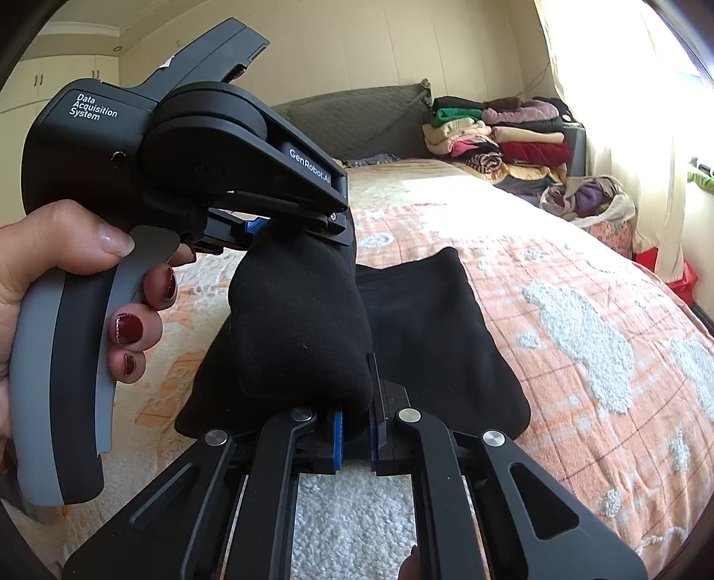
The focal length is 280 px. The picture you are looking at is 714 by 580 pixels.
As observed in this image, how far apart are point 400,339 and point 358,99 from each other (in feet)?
6.83

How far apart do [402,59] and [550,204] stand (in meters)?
1.66

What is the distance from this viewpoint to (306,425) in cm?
7.5

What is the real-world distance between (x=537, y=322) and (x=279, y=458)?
0.775ft

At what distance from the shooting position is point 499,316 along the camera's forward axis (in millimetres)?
227

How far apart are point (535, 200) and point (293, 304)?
164.6 centimetres

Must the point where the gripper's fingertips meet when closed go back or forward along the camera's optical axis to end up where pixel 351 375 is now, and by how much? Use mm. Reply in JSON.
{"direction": "back", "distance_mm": 39}

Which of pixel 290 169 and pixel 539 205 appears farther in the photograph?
pixel 539 205

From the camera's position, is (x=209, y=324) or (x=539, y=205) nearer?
(x=209, y=324)

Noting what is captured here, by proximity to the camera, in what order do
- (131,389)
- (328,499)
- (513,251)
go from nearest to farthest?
(328,499)
(131,389)
(513,251)

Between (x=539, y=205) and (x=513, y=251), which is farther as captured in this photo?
(x=539, y=205)

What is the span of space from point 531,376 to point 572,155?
5.862 ft

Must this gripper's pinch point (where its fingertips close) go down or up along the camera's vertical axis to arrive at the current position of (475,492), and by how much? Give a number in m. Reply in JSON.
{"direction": "down", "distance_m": 0.019}

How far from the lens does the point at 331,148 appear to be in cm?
179.4

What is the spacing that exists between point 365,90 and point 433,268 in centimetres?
211.8

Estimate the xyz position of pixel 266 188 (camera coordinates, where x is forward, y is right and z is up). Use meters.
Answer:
(0.090, -0.032, 0.038)

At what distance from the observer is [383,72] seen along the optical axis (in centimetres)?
168.3

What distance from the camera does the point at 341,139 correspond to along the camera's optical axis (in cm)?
176.9

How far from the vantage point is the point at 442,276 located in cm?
25.1

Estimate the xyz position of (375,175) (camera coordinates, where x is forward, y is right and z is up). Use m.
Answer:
(1.171, 0.095, 0.534)

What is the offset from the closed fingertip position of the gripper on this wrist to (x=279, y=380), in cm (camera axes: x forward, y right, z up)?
(-4.1, -2.7, 0.6)

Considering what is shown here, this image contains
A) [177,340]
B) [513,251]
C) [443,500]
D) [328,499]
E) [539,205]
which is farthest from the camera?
[539,205]

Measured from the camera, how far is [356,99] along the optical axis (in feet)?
5.49

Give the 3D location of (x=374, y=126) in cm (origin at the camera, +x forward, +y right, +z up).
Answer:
(171.7, 14.1, 120.1)

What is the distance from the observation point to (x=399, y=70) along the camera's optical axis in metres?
1.67

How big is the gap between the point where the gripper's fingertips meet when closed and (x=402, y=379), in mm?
47

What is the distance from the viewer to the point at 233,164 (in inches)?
2.92
